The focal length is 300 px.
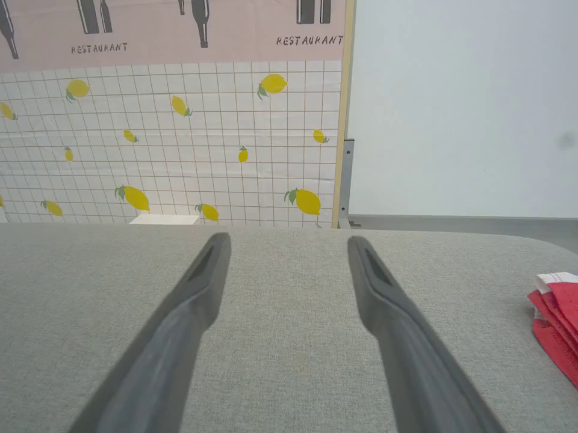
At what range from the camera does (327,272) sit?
13.69 inches

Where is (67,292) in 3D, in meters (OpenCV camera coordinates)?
(-0.243, 0.084, 0.311)

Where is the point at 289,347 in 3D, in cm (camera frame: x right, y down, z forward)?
(0.0, 11.0, 24.9)

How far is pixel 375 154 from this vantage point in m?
1.071

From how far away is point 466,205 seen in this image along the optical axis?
1.129m

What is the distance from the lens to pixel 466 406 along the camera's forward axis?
0.055 meters

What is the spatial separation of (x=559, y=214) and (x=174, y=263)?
4.530 feet

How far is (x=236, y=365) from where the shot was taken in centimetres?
23.4

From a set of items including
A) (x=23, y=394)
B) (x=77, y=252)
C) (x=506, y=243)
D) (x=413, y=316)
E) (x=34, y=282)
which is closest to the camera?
(x=413, y=316)

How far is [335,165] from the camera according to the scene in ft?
3.001

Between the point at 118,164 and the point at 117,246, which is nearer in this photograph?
the point at 117,246

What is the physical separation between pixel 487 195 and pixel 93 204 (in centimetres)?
144.3

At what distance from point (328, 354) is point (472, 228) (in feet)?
3.705

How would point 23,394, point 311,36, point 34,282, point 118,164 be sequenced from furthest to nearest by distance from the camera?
1. point 118,164
2. point 311,36
3. point 34,282
4. point 23,394

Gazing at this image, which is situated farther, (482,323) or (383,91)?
(383,91)

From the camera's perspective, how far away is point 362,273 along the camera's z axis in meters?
0.090

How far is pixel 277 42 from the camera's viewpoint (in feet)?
2.586

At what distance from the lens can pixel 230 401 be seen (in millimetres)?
208

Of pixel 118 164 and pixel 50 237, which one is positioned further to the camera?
pixel 118 164

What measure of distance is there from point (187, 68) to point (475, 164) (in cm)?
100.5

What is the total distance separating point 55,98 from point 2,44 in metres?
0.213

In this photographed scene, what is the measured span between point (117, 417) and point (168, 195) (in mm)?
1035

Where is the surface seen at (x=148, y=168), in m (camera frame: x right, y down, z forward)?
(-0.468, -0.161, 0.963)
